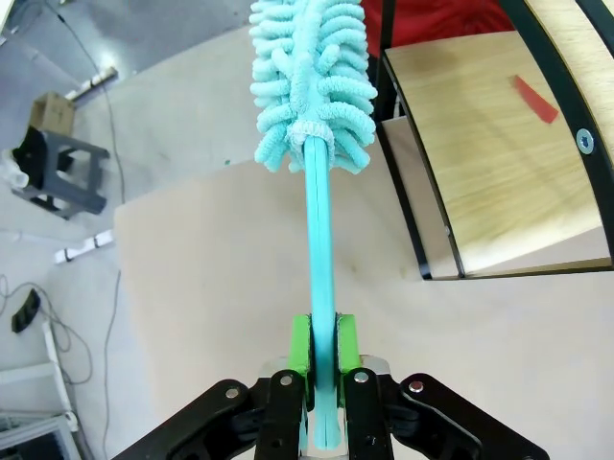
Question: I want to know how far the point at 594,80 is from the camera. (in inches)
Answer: 2.7 in.

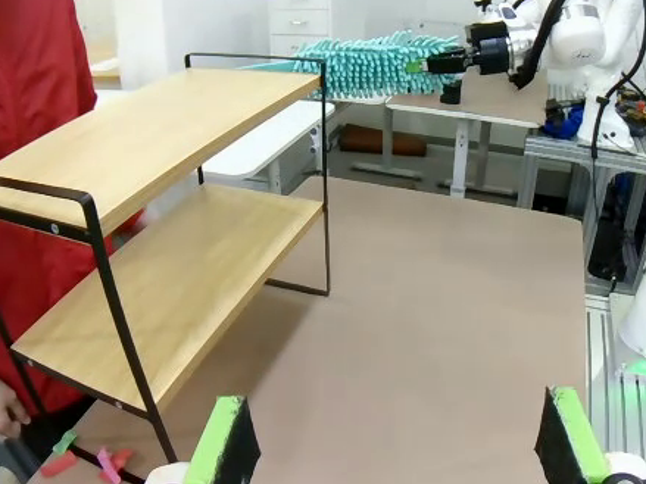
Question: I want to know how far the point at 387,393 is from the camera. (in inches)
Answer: 25.5 in.

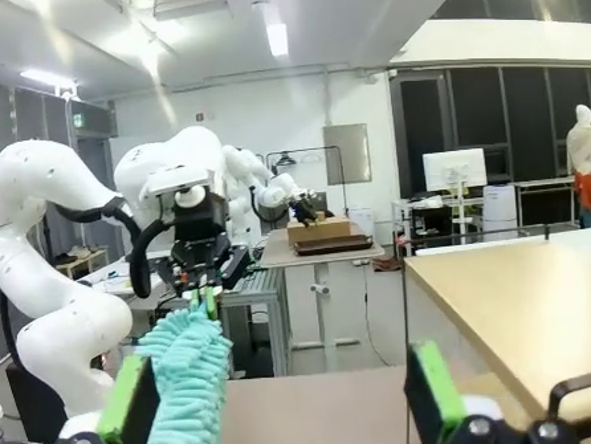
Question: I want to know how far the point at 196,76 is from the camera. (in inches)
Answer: 218.6 in.

